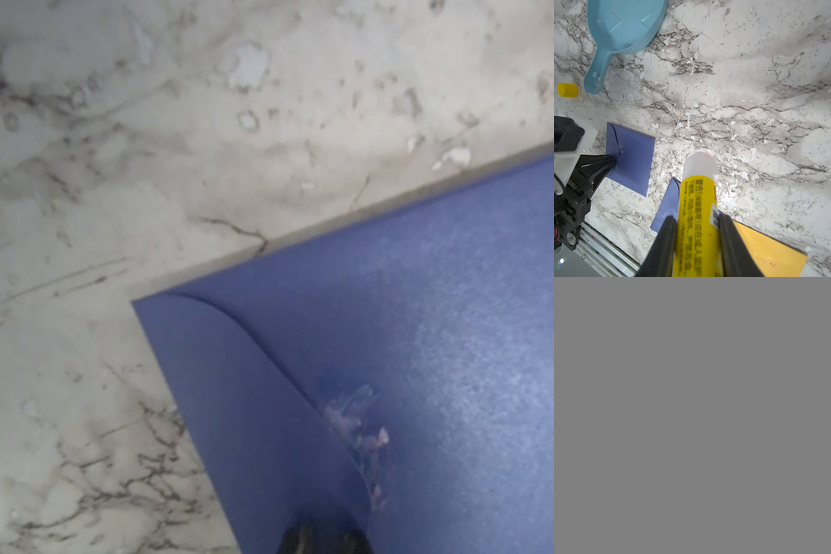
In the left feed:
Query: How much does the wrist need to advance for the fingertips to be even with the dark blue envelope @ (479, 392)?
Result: 12 mm
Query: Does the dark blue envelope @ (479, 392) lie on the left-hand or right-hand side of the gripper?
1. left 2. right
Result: 2
